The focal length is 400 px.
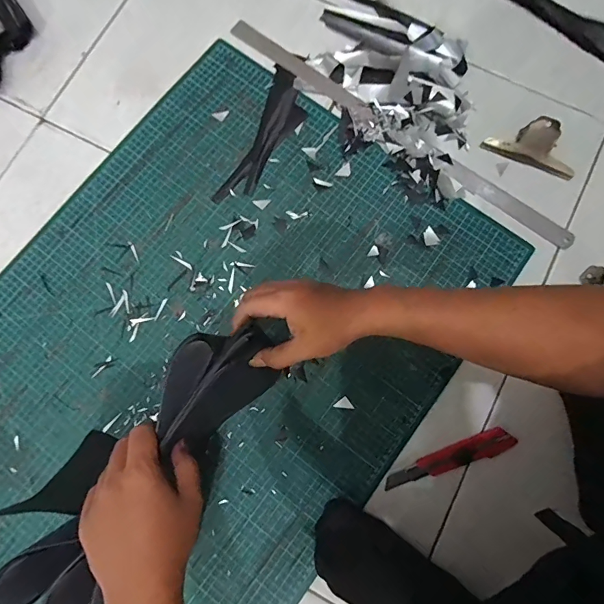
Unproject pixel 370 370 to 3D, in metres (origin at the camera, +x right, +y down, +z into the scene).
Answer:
(0.094, 0.095, 0.548)

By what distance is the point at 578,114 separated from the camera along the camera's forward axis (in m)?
0.625

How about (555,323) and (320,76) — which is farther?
(320,76)

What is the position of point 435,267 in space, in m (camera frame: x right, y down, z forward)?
(0.192, -0.050, 0.575)

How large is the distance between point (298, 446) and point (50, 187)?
54.2 centimetres

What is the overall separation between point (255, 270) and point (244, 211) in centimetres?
9.3

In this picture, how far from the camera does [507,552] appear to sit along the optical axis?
1.579 feet

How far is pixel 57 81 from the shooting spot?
0.648m

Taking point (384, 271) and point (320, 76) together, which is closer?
point (384, 271)

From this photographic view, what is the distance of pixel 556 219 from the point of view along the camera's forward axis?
58.9cm

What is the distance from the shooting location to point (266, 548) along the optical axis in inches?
20.20

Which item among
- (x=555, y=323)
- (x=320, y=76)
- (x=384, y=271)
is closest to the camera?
(x=555, y=323)

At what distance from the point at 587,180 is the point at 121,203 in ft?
2.337

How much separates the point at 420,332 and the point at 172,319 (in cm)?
36.0

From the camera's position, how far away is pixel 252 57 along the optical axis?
2.146 ft

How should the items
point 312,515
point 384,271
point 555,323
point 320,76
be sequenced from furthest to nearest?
point 320,76
point 384,271
point 312,515
point 555,323

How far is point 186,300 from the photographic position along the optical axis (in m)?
0.573

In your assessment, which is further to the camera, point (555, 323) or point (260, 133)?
point (260, 133)

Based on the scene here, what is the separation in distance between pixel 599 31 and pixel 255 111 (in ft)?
1.818

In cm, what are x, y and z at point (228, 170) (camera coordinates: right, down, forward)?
(-11.3, -20.2, 60.9)

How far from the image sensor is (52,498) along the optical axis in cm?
45.6

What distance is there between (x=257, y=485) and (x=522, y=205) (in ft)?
1.815

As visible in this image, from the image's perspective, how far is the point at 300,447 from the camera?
21.02 inches
